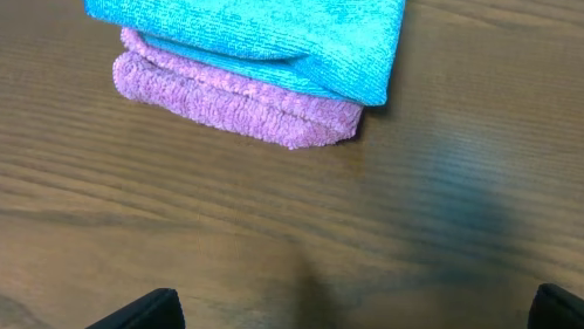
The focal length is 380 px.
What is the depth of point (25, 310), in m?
0.18
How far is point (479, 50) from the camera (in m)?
0.26
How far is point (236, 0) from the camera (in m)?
0.20
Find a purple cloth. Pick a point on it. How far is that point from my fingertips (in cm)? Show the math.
Where the fingertips would meet: at (345, 305), depth ≈ 9.5 cm
Purple cloth: at (227, 101), depth ≈ 21.5 cm
Ahead = object depth − fingertip depth = 21.5 − 9.5 = 12.0 cm
Right of the fingertips ≈ -6.8 cm
Down from the fingertips ≈ -7.3 cm
Total distance = √(ahead² + right² + down²) = √(12.0² + (-6.8)² + (-7.3)²) = 15.6 cm
